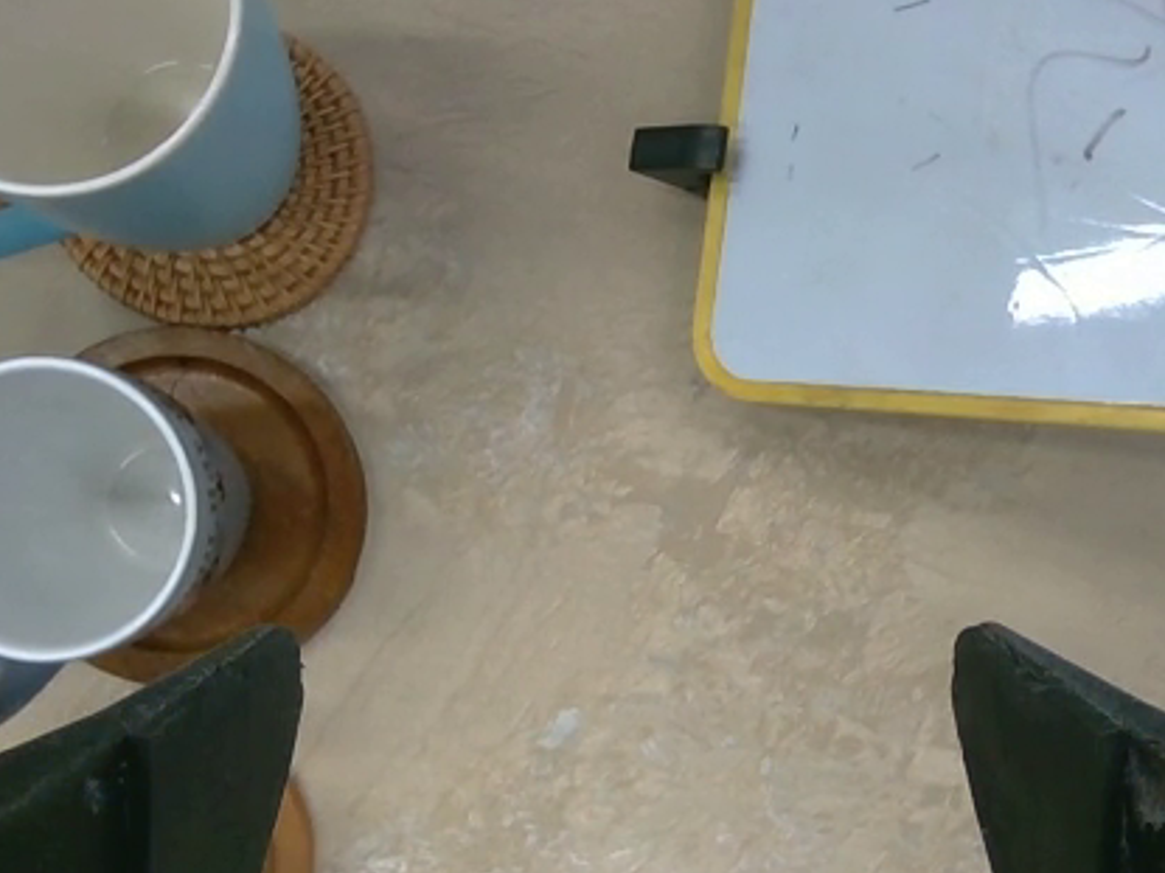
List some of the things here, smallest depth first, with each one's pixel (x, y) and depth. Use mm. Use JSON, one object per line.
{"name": "round wooden coaster", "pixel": [301, 548], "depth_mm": 336}
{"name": "round wooden coaster", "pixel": [287, 262], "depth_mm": 338}

